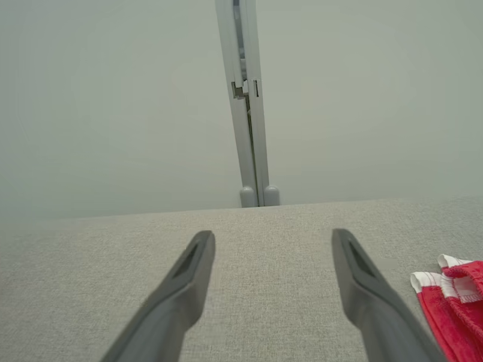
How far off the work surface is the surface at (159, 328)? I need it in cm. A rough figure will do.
Its height is 16 cm.

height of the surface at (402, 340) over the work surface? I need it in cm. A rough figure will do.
It's 16 cm up.

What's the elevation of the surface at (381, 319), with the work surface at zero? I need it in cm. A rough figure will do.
It's 16 cm up.

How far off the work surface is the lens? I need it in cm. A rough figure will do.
It's 22 cm up.

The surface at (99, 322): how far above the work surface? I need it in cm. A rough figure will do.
It's 0 cm up.

